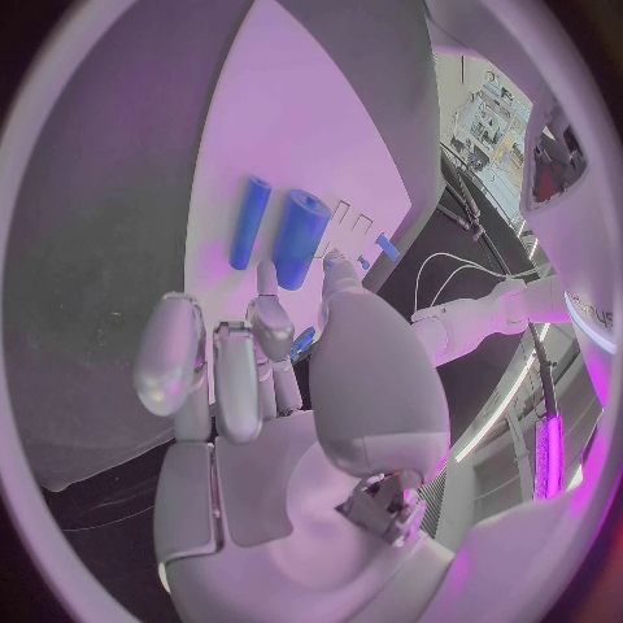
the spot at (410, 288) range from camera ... 0.71 metres.
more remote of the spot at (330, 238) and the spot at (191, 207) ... The spot at (330, 238).
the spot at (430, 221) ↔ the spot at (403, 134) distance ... 0.62 metres.
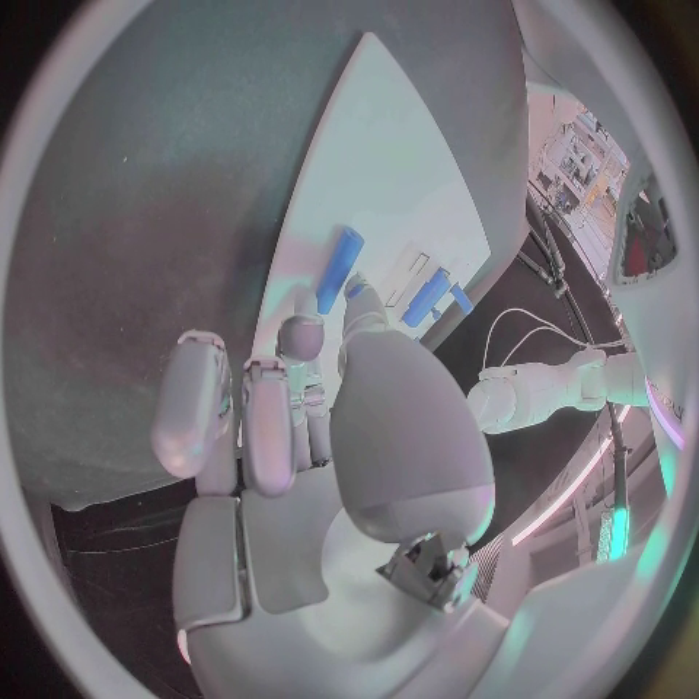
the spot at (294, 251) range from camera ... 0.10 metres.
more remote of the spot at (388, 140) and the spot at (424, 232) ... The spot at (424, 232).
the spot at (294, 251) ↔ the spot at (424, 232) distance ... 0.12 metres.
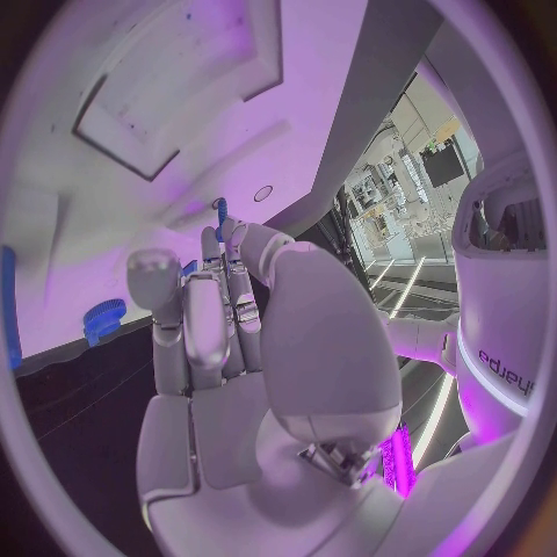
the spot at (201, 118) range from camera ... 0.04 metres.
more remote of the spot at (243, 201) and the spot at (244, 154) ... The spot at (243, 201).
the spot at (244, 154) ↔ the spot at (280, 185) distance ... 0.08 metres.
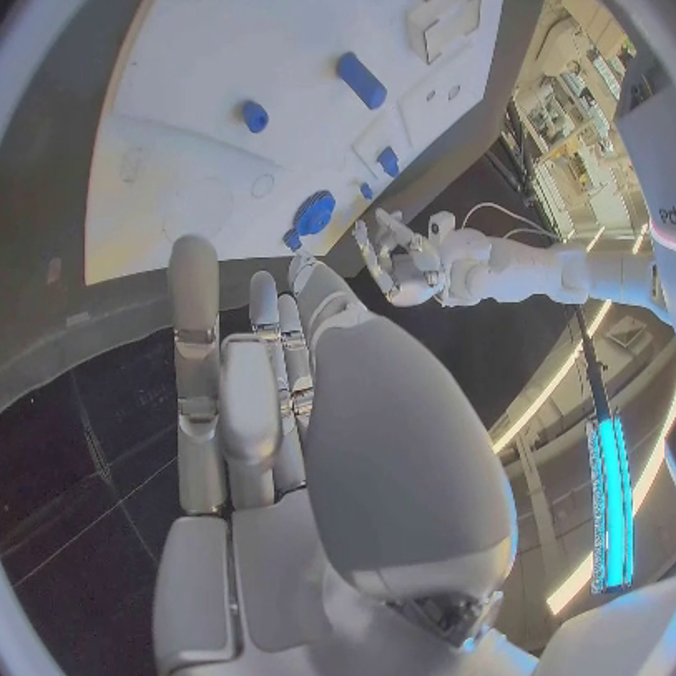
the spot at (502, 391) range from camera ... 0.89 metres.
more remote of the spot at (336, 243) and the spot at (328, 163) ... The spot at (336, 243).
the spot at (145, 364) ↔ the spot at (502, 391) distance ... 1.47 metres.
